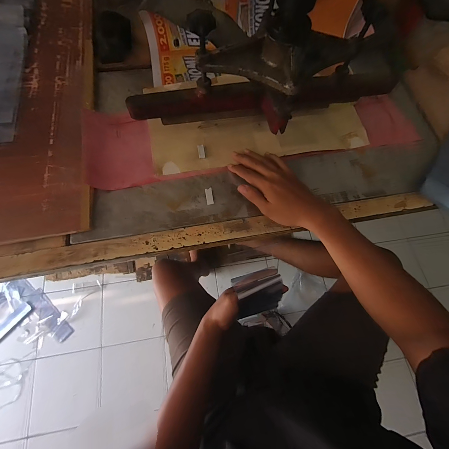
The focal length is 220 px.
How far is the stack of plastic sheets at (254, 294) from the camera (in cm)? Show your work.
Edges: (237, 298), (283, 284)
True size ≈ 10.1 cm
Size in the image = √((283 − 237)² + (298 − 284)²) = 48 px
Distance from the camera = focal length × true size ÷ size in the image = 220 × 10.1 ÷ 48 = 46.3 cm
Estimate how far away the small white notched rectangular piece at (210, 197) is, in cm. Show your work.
Edges: (208, 188), (210, 205)
True size ≈ 3.1 cm
Size in the image = √((210 − 208)² + (205 − 188)²) = 17 px
Distance from the camera = focal length × true size ÷ size in the image = 220 × 3.1 ÷ 17 = 40.1 cm
